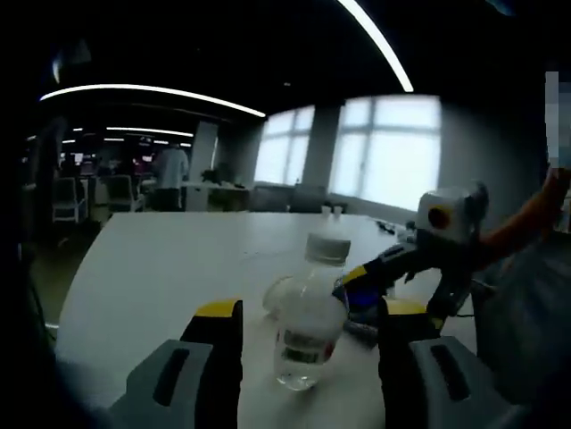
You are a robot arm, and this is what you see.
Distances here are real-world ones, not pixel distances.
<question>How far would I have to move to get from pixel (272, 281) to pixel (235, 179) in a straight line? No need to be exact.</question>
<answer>5.1 m</answer>
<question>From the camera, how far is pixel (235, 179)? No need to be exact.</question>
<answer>5.0 m</answer>
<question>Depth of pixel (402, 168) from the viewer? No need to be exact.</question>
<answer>2.4 m</answer>
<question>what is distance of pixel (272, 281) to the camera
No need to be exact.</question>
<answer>0.4 m</answer>
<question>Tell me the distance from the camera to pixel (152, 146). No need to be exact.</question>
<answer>2.2 m</answer>
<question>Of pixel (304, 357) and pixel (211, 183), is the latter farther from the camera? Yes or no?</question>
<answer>yes</answer>
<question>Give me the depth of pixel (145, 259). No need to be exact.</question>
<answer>0.3 m</answer>
